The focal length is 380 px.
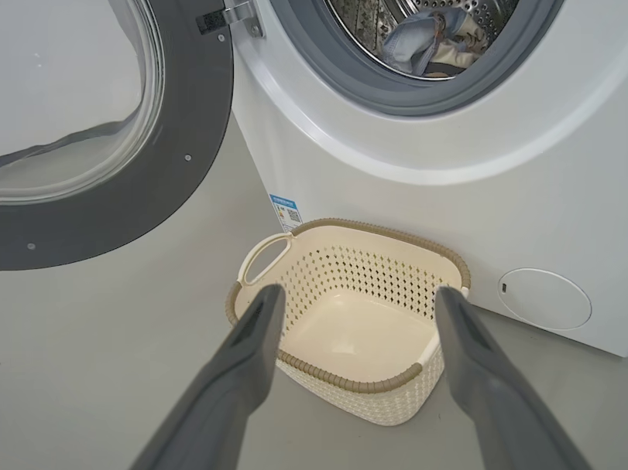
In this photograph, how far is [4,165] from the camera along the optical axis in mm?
396

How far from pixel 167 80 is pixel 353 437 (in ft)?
1.51

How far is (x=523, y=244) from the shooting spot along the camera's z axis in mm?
399

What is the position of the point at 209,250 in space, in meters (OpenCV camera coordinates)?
(-0.220, 0.034, 0.835)

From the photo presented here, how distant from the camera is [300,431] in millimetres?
472

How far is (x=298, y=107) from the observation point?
513 millimetres

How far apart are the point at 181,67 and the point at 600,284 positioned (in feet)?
1.67

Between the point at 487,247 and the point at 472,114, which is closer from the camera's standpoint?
the point at 472,114

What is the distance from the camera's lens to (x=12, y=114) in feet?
1.25

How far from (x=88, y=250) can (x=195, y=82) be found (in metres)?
0.24

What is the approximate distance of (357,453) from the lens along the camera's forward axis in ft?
1.42

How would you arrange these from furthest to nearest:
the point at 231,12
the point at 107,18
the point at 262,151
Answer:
the point at 262,151 → the point at 231,12 → the point at 107,18

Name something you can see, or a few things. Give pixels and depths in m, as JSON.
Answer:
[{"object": "washing machine", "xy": [550, 151], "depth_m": 0.318}, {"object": "cream basket", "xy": [349, 382], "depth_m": 0.350}]

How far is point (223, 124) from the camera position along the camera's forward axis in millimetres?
497

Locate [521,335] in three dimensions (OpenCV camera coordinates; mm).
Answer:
(276, 134, 483)

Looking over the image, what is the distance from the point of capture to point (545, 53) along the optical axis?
289 millimetres

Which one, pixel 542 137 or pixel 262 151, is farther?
pixel 262 151

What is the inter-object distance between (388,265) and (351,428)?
0.717 ft
